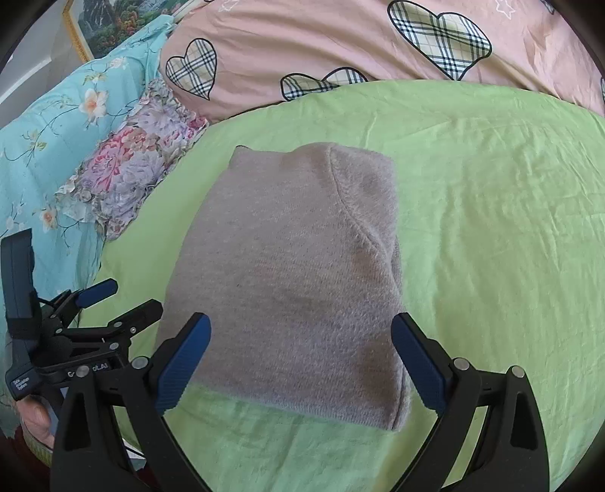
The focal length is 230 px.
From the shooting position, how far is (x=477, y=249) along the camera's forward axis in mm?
176

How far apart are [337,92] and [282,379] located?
1.609 ft

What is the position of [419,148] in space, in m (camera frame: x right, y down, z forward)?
(0.169, -0.143, 0.276)

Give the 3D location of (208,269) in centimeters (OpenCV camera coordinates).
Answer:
(-8.0, 1.8, 19.4)

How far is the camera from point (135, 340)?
0.239 meters

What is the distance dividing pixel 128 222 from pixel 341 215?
53.6cm

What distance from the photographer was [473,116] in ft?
0.840

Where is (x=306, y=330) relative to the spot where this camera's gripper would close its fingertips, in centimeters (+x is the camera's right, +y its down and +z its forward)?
(0.3, 1.8, 2.1)

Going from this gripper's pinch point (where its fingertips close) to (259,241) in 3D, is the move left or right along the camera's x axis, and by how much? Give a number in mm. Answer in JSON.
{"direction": "left", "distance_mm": 35}

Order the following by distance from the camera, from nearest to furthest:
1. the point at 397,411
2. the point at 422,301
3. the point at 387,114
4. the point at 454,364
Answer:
1. the point at 454,364
2. the point at 397,411
3. the point at 422,301
4. the point at 387,114

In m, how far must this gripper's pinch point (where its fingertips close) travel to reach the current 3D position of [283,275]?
0.046

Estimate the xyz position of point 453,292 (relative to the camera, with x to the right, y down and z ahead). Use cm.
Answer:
(13.2, 3.7, 16.6)

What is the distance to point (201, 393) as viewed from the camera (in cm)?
17.7

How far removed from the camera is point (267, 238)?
193 mm

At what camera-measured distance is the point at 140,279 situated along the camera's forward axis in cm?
31.4

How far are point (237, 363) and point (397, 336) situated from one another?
11.3 centimetres

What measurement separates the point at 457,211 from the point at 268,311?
0.220m

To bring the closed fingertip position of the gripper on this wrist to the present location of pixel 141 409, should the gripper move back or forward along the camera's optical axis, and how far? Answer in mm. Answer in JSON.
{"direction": "back", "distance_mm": 86}

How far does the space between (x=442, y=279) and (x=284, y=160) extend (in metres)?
0.227

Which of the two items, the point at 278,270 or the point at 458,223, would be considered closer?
the point at 278,270

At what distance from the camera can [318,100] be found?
1.346 feet

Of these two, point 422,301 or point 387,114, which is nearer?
point 422,301

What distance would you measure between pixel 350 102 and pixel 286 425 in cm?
48.7

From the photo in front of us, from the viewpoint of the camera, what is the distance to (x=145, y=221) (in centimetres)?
43.5

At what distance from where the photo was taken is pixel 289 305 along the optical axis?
6.25 inches

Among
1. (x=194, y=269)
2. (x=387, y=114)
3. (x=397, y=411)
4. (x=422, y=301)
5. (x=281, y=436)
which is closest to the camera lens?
(x=397, y=411)

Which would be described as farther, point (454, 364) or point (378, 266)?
point (378, 266)
